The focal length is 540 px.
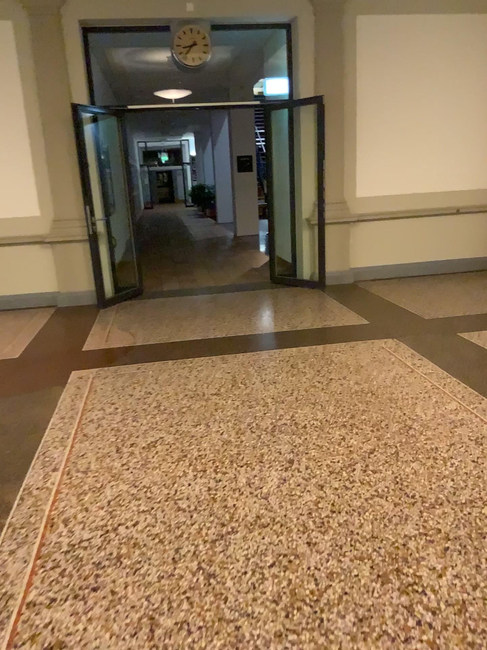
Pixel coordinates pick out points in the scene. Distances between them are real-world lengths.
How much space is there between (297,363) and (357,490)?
1757 millimetres

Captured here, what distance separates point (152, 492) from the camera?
8.41 feet

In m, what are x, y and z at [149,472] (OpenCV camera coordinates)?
(-0.47, 0.78, 2.74)

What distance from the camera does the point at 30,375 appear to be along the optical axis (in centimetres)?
418

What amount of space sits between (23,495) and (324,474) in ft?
4.80

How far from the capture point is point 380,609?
5.95ft

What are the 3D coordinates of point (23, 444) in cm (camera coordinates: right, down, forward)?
(-126, 72, 310)

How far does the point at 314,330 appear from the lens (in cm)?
493

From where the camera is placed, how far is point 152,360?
4402 mm

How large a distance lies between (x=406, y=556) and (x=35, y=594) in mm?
1387

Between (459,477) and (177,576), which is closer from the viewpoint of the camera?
(177,576)

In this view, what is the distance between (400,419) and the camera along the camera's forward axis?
3.16 metres

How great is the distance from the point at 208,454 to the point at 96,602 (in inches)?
41.8

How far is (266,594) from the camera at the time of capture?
6.26ft

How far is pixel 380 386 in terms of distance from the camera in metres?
3.65

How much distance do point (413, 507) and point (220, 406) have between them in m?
1.47

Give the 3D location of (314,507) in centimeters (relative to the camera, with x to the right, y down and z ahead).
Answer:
(32, 84, 238)

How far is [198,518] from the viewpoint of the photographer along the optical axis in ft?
7.73

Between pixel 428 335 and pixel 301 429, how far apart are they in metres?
2.00
